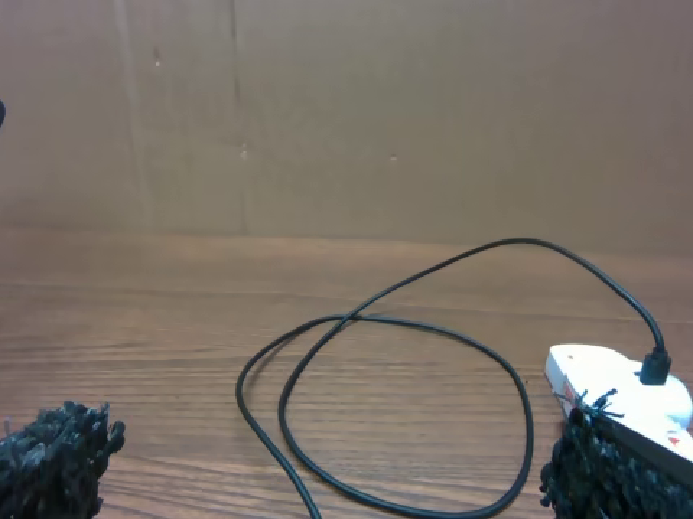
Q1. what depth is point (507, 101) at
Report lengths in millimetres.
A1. 557 mm.

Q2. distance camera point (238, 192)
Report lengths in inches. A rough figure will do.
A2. 25 in.

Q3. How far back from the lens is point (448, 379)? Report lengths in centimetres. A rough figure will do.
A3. 39 cm.

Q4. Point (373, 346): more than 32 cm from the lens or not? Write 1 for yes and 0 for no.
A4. 1

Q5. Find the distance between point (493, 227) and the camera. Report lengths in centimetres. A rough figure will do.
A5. 62 cm.

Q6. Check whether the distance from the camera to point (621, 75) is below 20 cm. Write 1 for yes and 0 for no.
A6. 0

